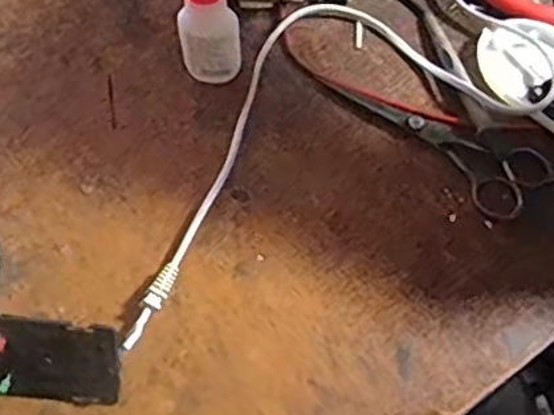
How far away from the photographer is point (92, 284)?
38.0 cm

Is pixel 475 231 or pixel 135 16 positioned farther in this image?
pixel 135 16

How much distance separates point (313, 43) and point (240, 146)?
0.284ft

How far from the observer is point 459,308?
0.374 meters

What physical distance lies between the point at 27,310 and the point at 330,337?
0.483 feet

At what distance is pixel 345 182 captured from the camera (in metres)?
0.406

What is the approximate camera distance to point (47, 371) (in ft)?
1.135

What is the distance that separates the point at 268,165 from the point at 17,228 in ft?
0.442

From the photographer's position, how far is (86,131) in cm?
42.0

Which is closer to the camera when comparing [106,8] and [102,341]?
[102,341]

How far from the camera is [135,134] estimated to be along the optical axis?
0.420 m

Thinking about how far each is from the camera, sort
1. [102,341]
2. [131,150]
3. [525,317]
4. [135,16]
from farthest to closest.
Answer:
1. [135,16]
2. [131,150]
3. [525,317]
4. [102,341]

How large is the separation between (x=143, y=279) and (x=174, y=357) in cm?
4.4

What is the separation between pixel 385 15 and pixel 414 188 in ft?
0.422

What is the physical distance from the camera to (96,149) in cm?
41.6

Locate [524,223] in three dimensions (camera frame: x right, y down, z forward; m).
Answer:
(0.131, 0.008, 0.394)

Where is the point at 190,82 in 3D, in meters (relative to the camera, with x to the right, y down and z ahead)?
(-0.051, -0.073, 0.435)

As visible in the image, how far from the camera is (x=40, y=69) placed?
44.0 centimetres

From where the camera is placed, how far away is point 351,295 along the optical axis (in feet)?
1.233

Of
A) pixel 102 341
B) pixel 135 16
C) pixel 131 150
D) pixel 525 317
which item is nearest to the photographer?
pixel 102 341

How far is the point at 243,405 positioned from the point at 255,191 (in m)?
0.112

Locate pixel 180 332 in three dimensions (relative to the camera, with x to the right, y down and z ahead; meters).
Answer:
(-0.046, 0.059, 0.368)

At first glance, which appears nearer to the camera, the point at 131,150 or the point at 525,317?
the point at 525,317
